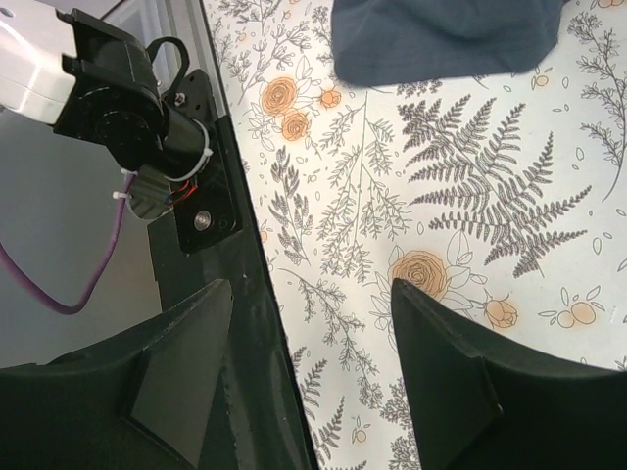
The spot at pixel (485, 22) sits 27 cm from the camera.
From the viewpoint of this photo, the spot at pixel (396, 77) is 31 cm away.
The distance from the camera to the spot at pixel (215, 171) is 37 cm.
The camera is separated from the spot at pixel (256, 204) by 35 cm.
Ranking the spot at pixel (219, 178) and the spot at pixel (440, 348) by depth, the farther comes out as the spot at pixel (219, 178).
